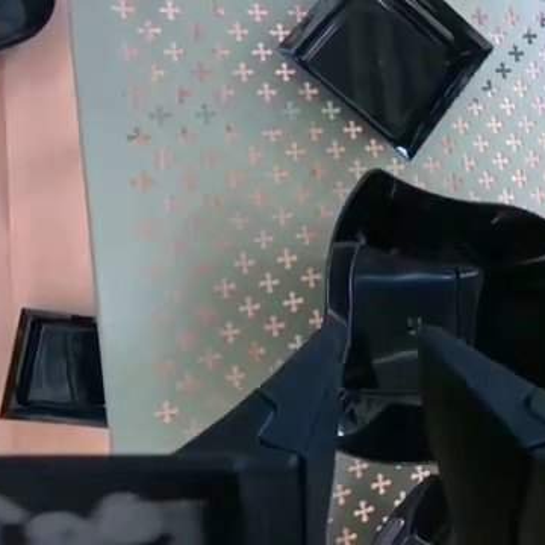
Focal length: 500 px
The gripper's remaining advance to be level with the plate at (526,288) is 7.3 cm.
